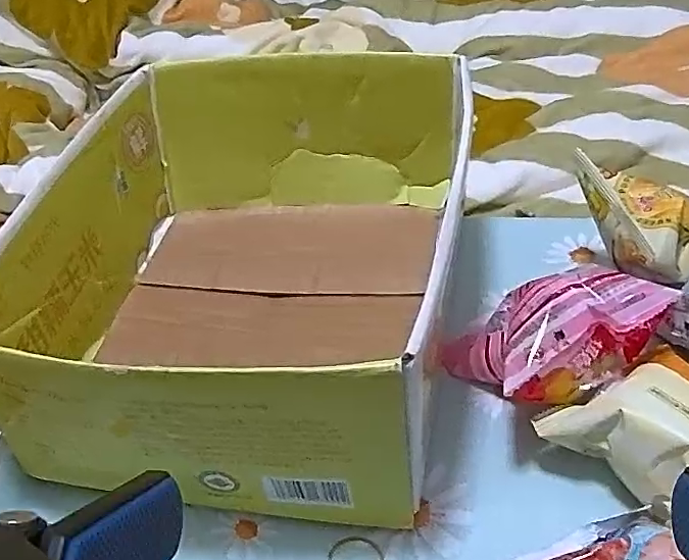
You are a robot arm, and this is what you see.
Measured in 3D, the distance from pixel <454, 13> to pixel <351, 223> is 0.842 meters.
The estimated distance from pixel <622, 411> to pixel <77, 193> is 0.349 meters.
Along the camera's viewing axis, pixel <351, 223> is 0.560 meters out.
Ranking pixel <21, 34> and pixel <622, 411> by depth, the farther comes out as pixel <21, 34>.
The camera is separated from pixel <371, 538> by 0.370 meters.
